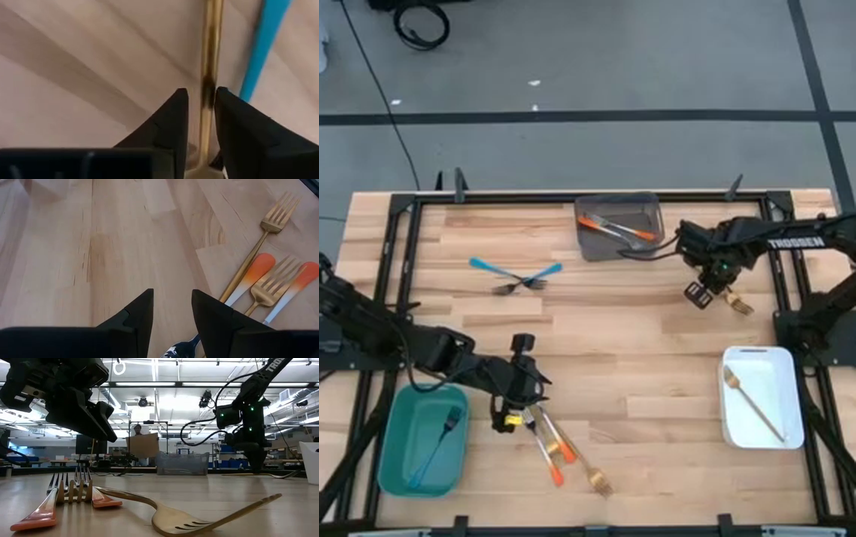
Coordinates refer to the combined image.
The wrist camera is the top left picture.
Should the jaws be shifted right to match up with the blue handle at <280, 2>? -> yes
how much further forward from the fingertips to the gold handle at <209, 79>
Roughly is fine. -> 8 mm
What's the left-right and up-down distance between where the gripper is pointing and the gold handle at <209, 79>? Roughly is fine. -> 3 mm right and 5 mm up
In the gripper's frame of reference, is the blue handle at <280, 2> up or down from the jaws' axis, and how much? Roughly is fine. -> 39 mm up
